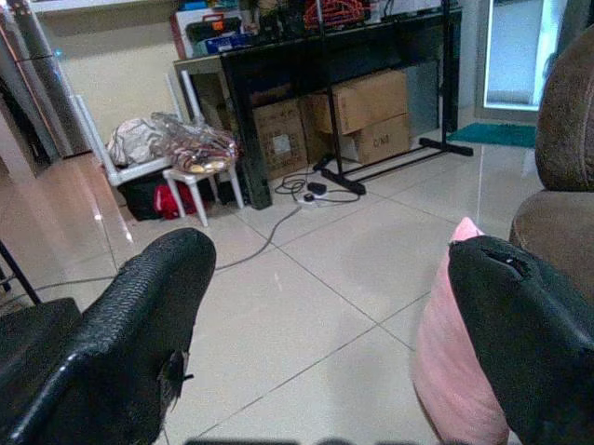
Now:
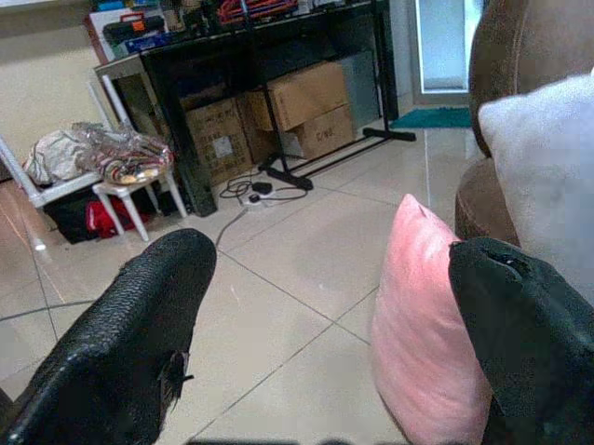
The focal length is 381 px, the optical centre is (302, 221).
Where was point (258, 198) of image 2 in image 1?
[312, 198]
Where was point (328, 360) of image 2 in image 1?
[370, 358]
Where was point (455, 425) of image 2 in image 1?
[488, 431]
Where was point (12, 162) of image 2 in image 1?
[98, 143]
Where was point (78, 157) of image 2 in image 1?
[152, 143]
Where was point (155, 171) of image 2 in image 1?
[221, 164]
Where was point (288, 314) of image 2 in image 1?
[335, 311]
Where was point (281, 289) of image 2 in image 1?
[330, 287]
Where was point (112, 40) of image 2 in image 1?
[193, 38]
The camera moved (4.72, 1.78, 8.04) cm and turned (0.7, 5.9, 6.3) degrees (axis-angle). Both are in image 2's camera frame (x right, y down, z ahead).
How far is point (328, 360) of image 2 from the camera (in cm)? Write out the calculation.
Match in image 1: (370, 358)
Lens distortion: small
With the camera's turn undone = (370, 358) rotated by (-0.7, -5.9, -6.3) degrees = (345, 355)
Parallax in x = 345 − 328 = 17 px
Pixels from centre = 345 − 302 = 43 px
Depth = (focal length × move right − pixels from centre × move ahead) / parallax = (381 × 4.72 − 43 × 8.04) / 17 = (1798.32 − 345.72) / 17 = 1452.6 / 17 = 85.4 cm
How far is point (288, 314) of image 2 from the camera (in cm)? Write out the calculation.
Match in image 1: (335, 311)
Lens distortion: small
With the camera's turn undone = (335, 311) rotated by (-0.7, -5.9, -6.3) degrees = (306, 313)
Parallax in x = 306 − 288 = 18 px
Pixels from centre = 306 − 302 = 4 px
Depth = (focal length × move right − pixels from centre × move ahead) / parallax = (381 × 4.72 − 4 × 8.04) / 18 = (1798.32 − 32.16) / 18 = 1766.16 / 18 = 98.1 cm
